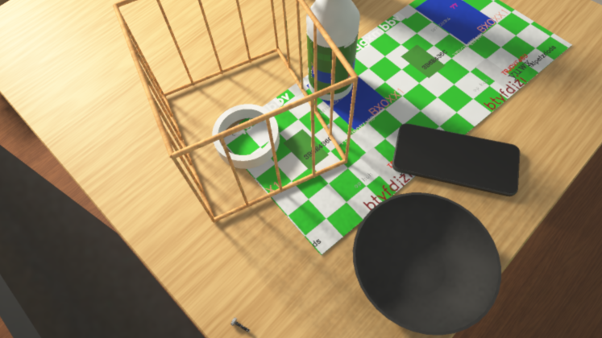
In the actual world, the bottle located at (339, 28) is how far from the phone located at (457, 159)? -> It's about 23.2cm.
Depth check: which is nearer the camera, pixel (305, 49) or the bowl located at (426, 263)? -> The bowl located at (426, 263), I think.
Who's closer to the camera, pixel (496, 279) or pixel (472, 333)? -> That would be pixel (496, 279).
